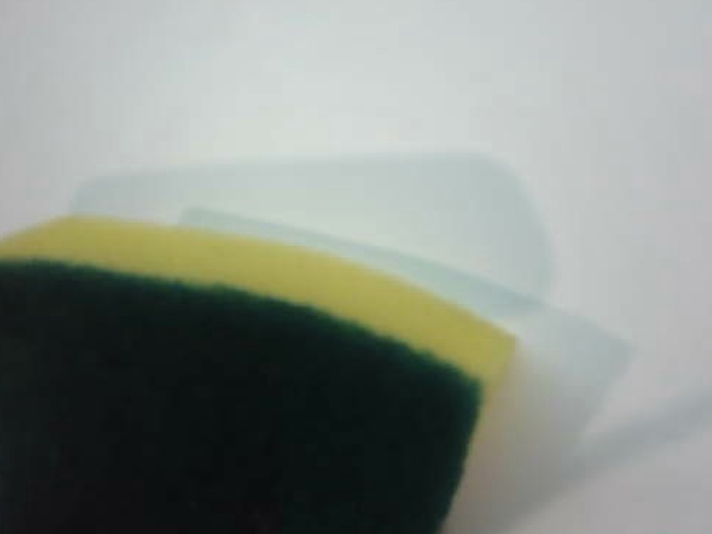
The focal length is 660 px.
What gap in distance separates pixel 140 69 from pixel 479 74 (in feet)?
0.198

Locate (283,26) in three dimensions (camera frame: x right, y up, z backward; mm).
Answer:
(-12, 38, -106)

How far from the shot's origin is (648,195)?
85 millimetres

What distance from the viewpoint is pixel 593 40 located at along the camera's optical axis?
8.8cm

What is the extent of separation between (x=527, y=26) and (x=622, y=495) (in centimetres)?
6.3

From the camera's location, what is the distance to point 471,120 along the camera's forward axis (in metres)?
0.094

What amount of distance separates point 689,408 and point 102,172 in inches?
3.95

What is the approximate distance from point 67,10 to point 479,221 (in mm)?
87

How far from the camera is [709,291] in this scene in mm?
82

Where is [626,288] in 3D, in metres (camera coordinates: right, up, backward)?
(0.035, -0.003, -0.085)

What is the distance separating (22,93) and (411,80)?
7.8 centimetres

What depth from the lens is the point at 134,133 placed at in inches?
4.59

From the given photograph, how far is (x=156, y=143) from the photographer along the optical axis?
0.115m

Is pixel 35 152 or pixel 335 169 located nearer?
pixel 335 169

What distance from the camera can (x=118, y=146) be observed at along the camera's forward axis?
11.8 centimetres

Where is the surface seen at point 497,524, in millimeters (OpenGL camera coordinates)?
(19, -35, -90)

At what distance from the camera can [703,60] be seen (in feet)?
0.271

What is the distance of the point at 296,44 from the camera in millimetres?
105

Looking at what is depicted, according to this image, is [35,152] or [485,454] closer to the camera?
[485,454]

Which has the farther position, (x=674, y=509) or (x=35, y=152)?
(x=35, y=152)

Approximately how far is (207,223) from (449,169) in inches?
1.63
